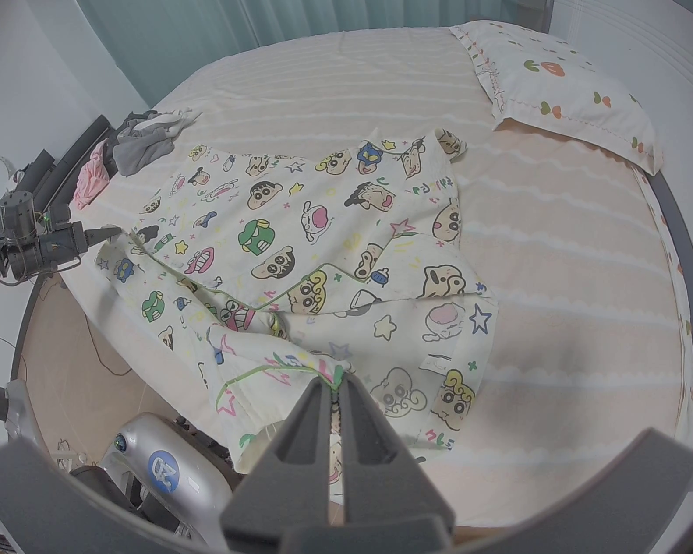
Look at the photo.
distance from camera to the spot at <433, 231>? 22.7 cm
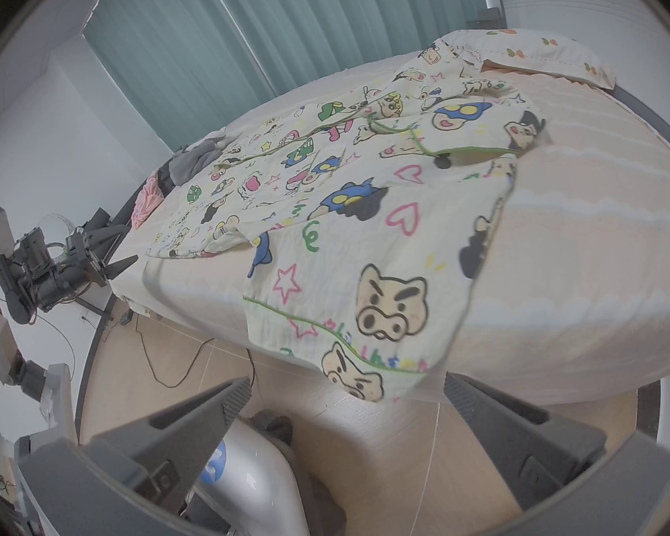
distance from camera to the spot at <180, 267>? 24.5 cm
